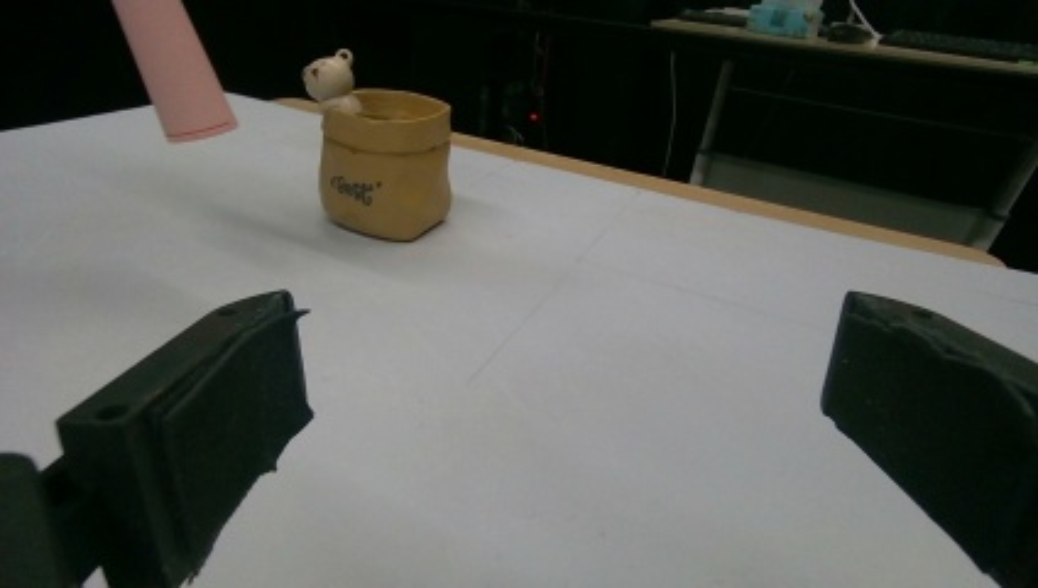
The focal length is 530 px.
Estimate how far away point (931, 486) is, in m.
0.072
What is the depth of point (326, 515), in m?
0.172
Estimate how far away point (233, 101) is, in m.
0.582
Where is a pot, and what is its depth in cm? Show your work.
Pixel: (385, 167)
Opposite edges: (321, 165), (446, 165)
Apparent span = 446 - 321 = 125 px
Real span ~ 7.5 cm
Distance = focal length * real span / apparent span = 530 * 7.5 / 125 = 31.8 cm
